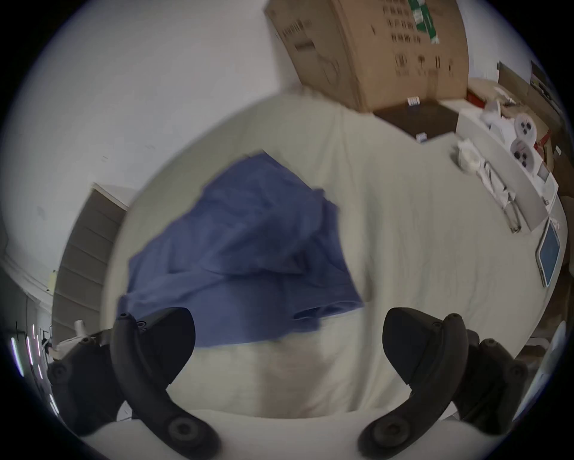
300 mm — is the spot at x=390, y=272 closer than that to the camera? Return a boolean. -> True
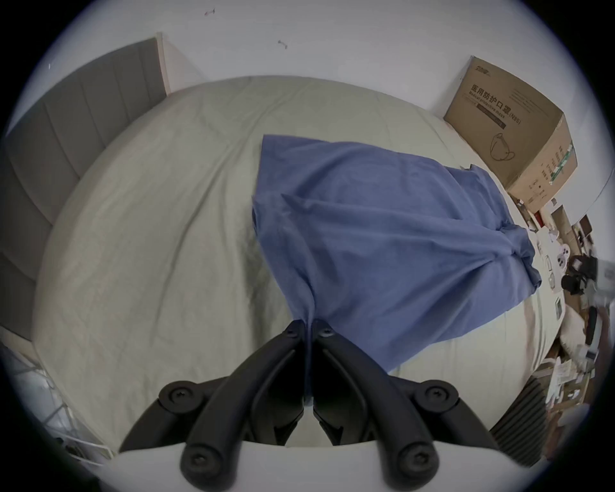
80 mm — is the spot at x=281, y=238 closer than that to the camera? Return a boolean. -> False
